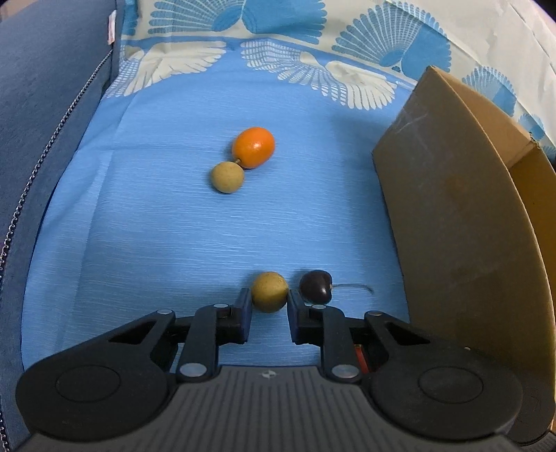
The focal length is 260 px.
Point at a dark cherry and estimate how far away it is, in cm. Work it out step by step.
Position in the image: (315, 284)
Endpoints: (299, 285), (332, 288)
Size in pixels = √((332 - 299)² + (288 - 285)²) = 33 px
Actual size ≈ 2.5 cm
Depth = focal length · actual size / size in pixels = 260 · 2.5 / 33 = 19.7 cm
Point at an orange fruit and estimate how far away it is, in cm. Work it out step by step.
Position in the image: (253, 145)
Endpoints: (242, 131), (263, 163)
Size in pixels = √((263 - 242)² + (163 - 131)²) = 38 px
Actual size ≈ 3.4 cm
Depth = focal length · actual size / size in pixels = 260 · 3.4 / 38 = 23.3 cm
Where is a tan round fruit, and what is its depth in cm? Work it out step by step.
Position in the image: (269, 289)
Endpoints: (270, 272), (270, 312)
Size in pixels = 312 - 272 = 40 px
Actual size ≈ 2.5 cm
Depth = focal length · actual size / size in pixels = 260 · 2.5 / 40 = 16.2 cm
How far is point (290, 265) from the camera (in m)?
0.206
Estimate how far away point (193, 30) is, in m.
0.301
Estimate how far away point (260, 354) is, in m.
0.169
